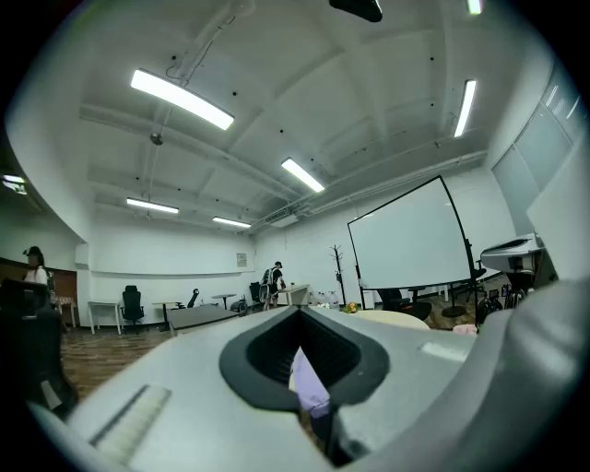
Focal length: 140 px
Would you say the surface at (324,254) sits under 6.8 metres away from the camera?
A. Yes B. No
A
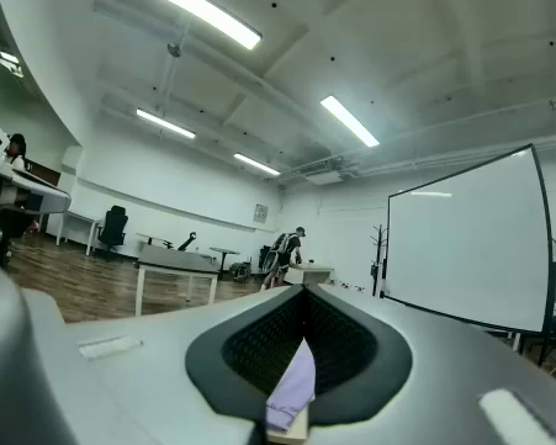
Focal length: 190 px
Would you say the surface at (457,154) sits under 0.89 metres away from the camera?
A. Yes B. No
B
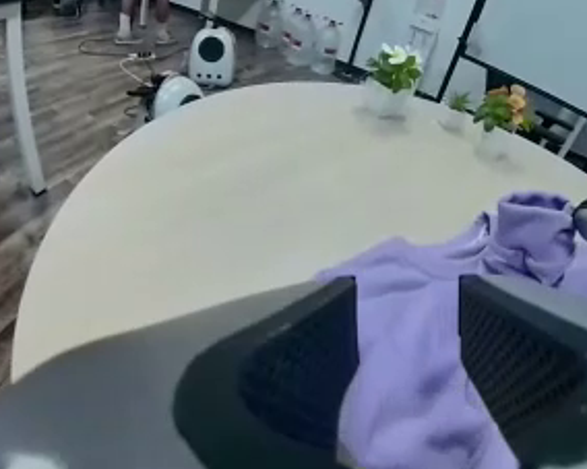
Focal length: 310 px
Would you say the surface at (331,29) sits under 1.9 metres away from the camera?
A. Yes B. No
B
